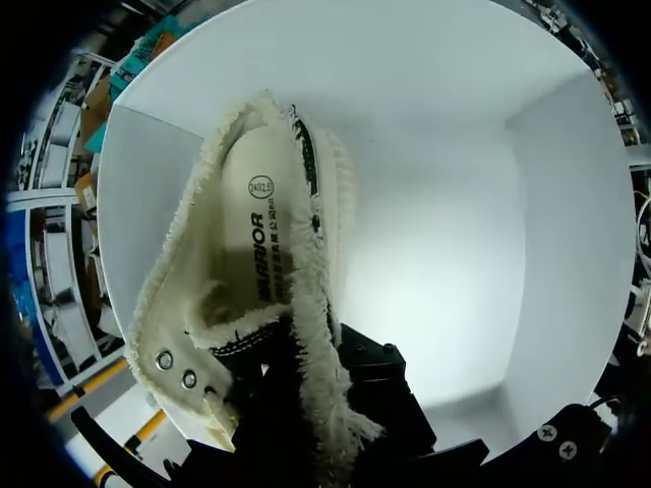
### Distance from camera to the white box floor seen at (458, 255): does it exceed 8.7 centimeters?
Yes.

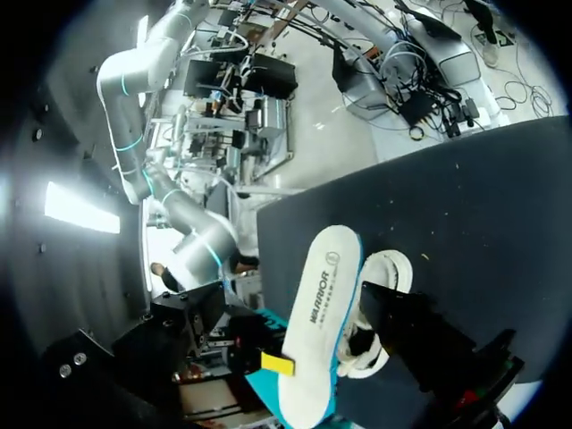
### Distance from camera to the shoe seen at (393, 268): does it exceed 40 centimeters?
No.

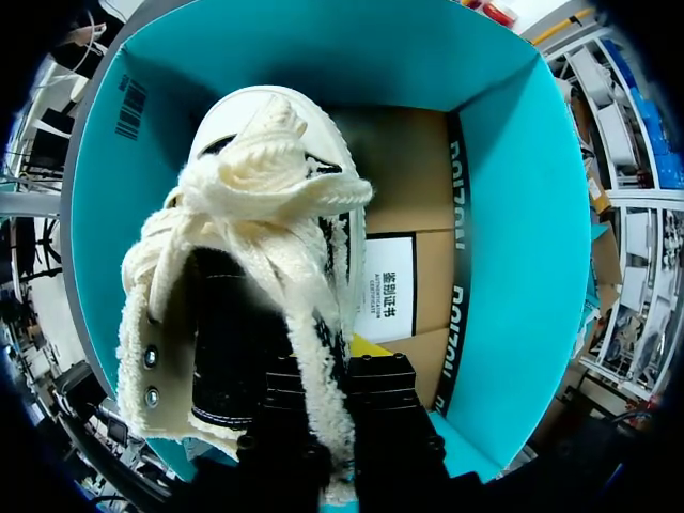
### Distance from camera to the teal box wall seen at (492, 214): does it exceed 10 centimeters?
Yes.

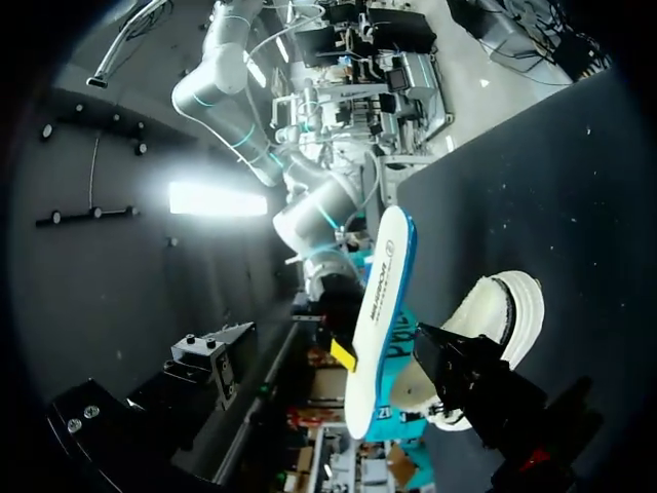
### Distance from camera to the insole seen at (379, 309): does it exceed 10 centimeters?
Yes.

